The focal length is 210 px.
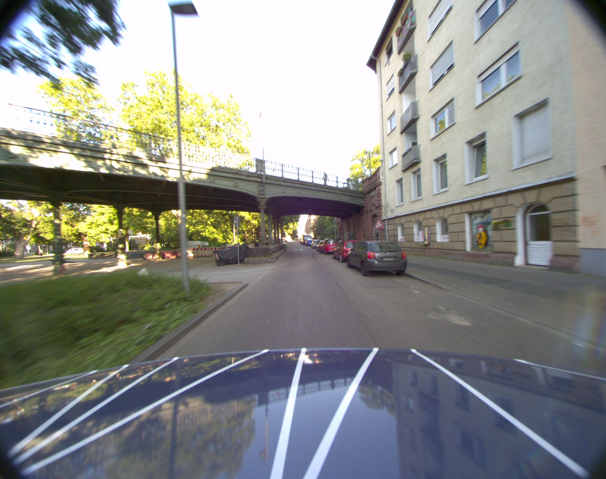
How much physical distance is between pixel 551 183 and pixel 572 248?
210 centimetres

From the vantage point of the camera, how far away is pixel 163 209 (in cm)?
2068

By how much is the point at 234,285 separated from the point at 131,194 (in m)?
15.1

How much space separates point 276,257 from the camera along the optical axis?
15.4 m

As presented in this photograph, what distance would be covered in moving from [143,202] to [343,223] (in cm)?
2681

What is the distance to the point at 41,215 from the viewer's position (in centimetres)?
3672

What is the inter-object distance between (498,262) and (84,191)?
2165cm

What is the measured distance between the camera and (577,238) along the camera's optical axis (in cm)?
639

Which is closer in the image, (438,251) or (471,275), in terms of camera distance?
(471,275)

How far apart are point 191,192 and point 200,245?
13.6 m

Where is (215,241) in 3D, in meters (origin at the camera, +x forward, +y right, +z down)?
(35.29, -14.67, -0.03)

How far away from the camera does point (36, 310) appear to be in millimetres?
3467

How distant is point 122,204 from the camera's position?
1619cm

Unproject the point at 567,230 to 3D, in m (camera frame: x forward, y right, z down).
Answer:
(6.64, 8.19, -0.34)

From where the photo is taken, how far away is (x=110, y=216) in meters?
36.9

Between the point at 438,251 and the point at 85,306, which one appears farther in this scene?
the point at 438,251

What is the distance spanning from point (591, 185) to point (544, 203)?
1152 millimetres

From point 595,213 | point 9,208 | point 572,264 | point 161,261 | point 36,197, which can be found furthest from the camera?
point 9,208

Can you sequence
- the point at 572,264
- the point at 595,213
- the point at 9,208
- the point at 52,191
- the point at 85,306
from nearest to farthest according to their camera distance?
the point at 85,306
the point at 595,213
the point at 572,264
the point at 52,191
the point at 9,208

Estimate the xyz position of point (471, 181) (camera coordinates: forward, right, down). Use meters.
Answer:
(10.18, 8.00, -2.90)

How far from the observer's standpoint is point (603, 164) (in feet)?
19.1

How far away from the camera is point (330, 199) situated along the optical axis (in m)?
20.5

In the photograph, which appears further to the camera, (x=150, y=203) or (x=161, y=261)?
(x=161, y=261)
